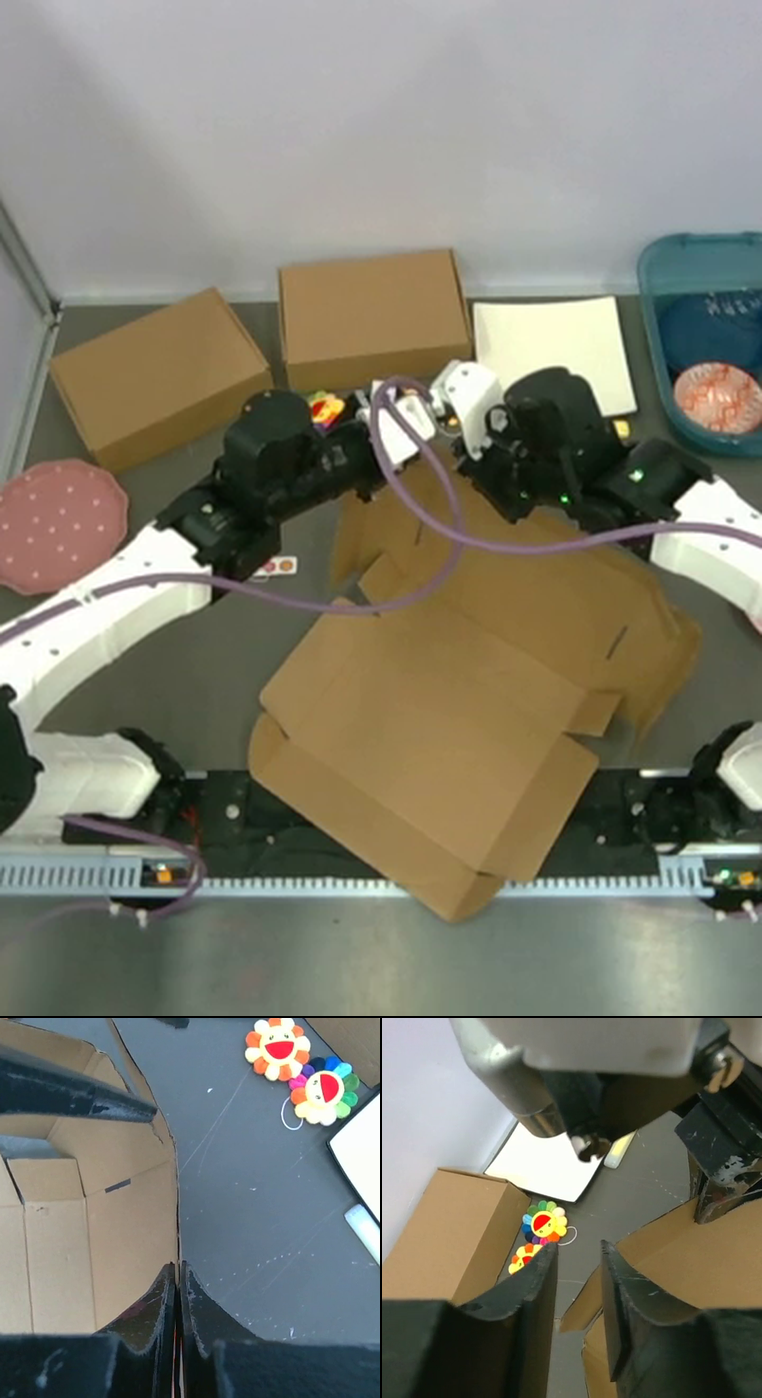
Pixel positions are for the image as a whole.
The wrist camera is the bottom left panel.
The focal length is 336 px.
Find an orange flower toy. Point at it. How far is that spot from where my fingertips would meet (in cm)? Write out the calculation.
Where the fingertips would meet: pixel (178, 1271), depth ≈ 14.9 cm
Orange flower toy: pixel (278, 1044), depth ≈ 34.0 cm
Forward = object depth − fingertip depth = 34.0 − 14.9 = 19.1 cm
Right of the fingertips ≈ 9.8 cm
Down from the fingertips ≈ -20.6 cm
Total distance = √(forward² + right² + down²) = √(19.1² + 9.8² + (-20.6)²) = 29.8 cm
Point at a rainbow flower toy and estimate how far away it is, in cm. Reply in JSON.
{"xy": [325, 1090], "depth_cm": 34.8}
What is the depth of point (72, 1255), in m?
0.323
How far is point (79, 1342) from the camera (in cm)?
3.3
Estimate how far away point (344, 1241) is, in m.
0.373
